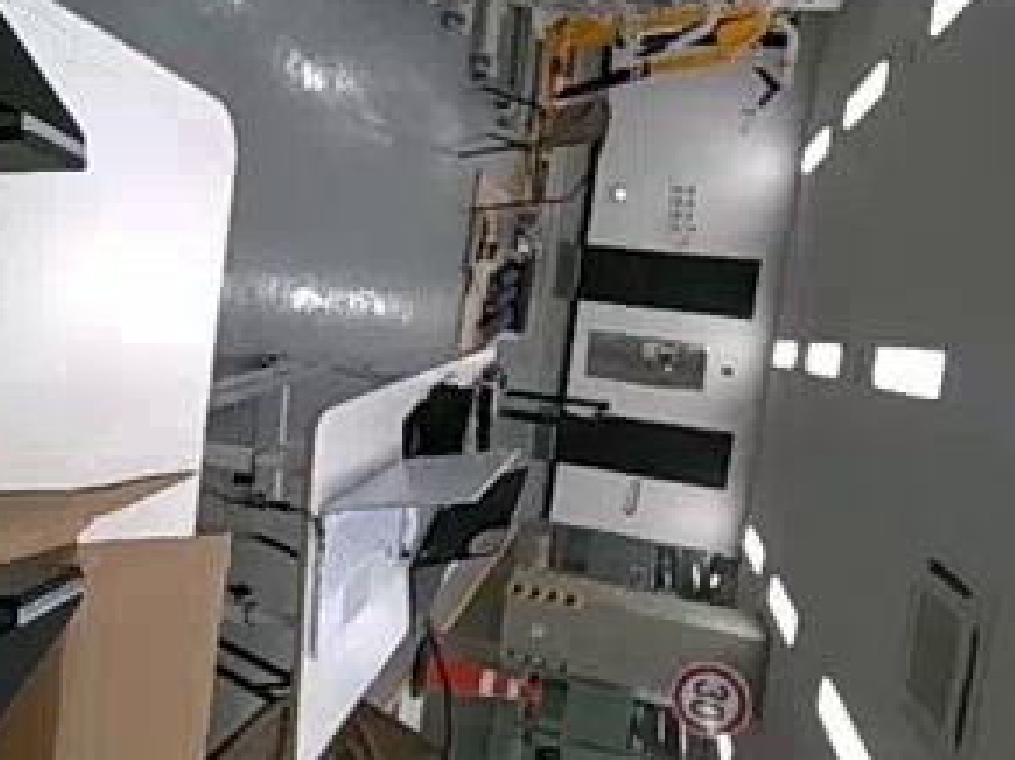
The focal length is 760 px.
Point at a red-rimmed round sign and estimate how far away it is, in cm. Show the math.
Location: (708, 695)
Edge pixels: (673, 700), (750, 700)
Span in the image = 750 - 673 = 77 px
Physical span ≈ 46.4 cm
Depth = focal length * physical span / span in the image = 760 * 46.4 / 77 = 458.0 cm
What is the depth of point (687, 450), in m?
9.992
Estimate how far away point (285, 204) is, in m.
2.591
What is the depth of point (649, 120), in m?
9.931
